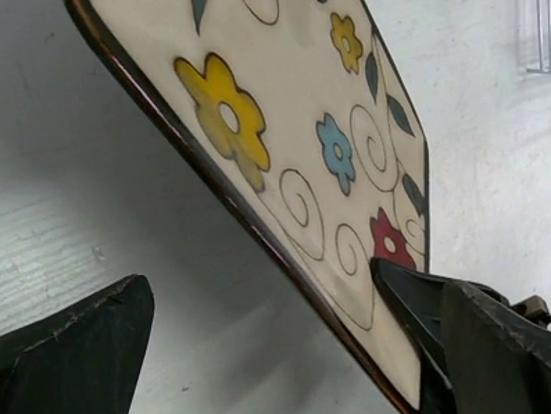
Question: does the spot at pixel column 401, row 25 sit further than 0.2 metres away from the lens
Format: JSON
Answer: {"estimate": true}

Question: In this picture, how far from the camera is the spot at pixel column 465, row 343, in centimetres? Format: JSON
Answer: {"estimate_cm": 12.0}

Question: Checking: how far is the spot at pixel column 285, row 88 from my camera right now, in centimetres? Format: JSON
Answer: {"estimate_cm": 21.1}

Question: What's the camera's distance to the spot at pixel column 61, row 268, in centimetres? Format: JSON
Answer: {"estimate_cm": 21.7}

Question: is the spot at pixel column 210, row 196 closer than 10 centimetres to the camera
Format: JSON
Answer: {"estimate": false}

